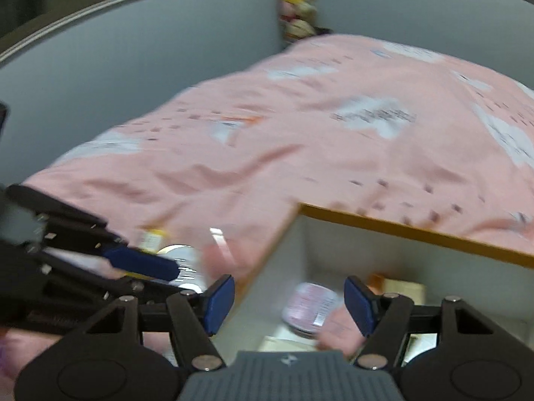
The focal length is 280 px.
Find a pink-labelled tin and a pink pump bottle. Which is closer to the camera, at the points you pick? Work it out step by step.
Pink-labelled tin: pixel (311, 303), depth ≈ 30.3 cm
Pink pump bottle: pixel (337, 331), depth ≈ 25.2 cm
Depths: 25.2 < 30.3
Answer: pink pump bottle
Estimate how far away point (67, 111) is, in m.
0.905
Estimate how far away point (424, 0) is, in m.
1.252
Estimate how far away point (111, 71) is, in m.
1.010
